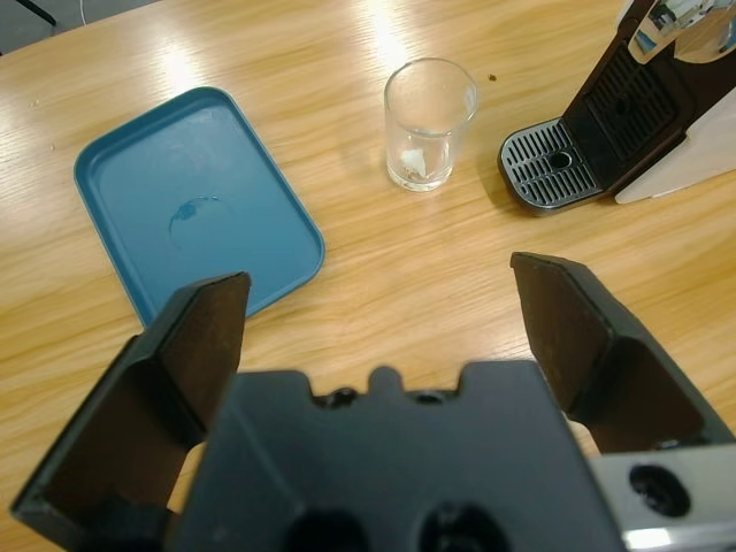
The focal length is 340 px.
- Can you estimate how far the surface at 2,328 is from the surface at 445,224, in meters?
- roughly 0.418 m
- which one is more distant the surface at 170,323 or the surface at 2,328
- the surface at 2,328
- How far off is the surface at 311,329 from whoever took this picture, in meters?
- roughly 0.302 m
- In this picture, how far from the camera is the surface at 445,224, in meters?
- roughly 0.324 m
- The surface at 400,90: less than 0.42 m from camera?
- yes
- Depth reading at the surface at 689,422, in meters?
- roughly 0.058 m
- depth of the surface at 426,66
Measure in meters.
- roughly 0.266 m
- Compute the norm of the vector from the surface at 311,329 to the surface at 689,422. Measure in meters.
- roughly 0.268 m
